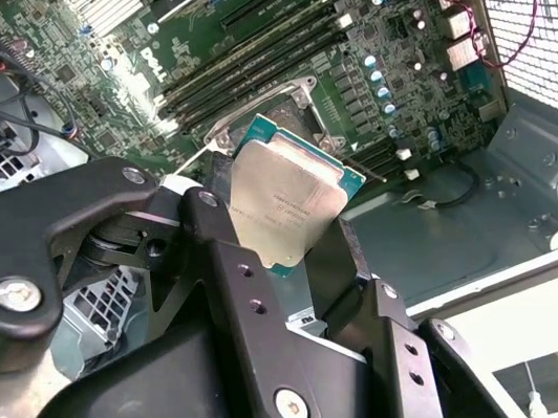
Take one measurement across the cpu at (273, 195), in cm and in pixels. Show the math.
True size ≈ 4.0 cm
Edge pixels: (231, 169), (325, 228)
Apparent size = √((325 − 231)² + (228 − 169)²) = 111 px
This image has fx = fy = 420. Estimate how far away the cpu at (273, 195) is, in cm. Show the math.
Depth = focal length × true size ÷ apparent size = 420 × 4.0 ÷ 111 = 15.1 cm
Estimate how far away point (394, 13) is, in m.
0.29
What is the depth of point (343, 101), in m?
0.33
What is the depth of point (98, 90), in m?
0.33
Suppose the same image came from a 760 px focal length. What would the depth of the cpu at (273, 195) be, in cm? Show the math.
Depth = focal length × true size ÷ apparent size = 760 × 4.0 ÷ 111 = 27.4 cm
